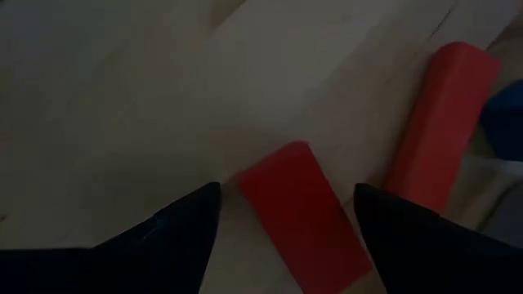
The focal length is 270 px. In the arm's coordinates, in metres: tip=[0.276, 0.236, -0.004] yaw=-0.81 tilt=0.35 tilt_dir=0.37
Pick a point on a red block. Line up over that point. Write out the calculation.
Red block: pixel (304, 207)
Where the gripper would land: (289, 192)
Error right in the picture ≈ 0.002 m
Error up in the picture ≈ -0.002 m
Picture right, in the arm's axes = (cos(yaw), sin(yaw)) = (cos(-0.81), sin(-0.81)) = (0.689, -0.724)
Picture up, in the arm's axes = (-sin(yaw), cos(yaw)) = (0.724, 0.689)
Move = error right × picture right + error up × picture up = 0.002 × (0.689, -0.724) + (-0.002) × (0.724, 0.689) = (0.000, -0.003) m
Goal = tip + move = (0.276, 0.236) + (0.000, -0.003) = (0.276, 0.233) m
Distance to move = √(0.000² + (-0.003)²) = 0.003 m
Lined up to begin with (within 0.02 m)? 0.003 < 0.02, so yes
